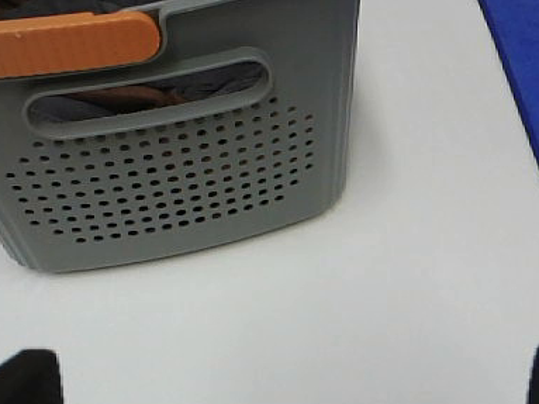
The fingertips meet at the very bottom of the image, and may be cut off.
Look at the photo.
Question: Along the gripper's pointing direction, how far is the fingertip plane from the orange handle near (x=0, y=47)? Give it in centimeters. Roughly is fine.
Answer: About 21 centimeters

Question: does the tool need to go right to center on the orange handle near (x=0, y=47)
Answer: No

